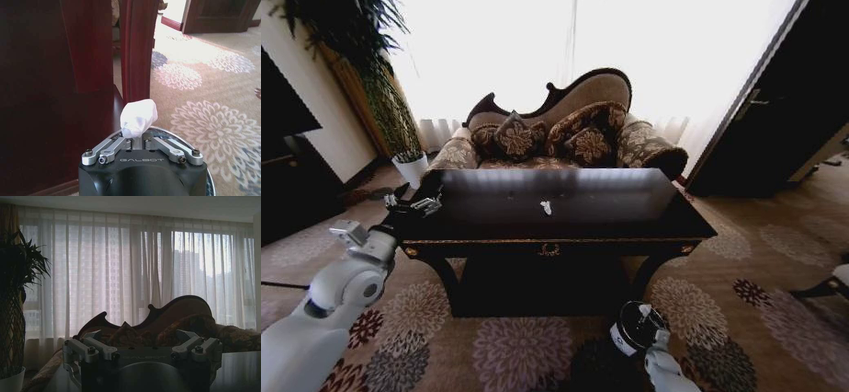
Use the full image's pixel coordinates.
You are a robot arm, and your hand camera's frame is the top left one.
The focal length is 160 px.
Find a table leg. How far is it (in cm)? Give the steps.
Location: (136, 49)
Opposite edges: (121, 51), (152, 52)
Span in the image = √((152 - 121)² + (52 - 51)²) = 31 px
Real span ≈ 7.0 cm
Depth = focal length · real span / span in the image = 160 · 7.0 / 31 = 36.1 cm
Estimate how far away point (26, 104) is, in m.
0.677
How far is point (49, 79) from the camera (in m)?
0.660
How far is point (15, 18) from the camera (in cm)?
51.2
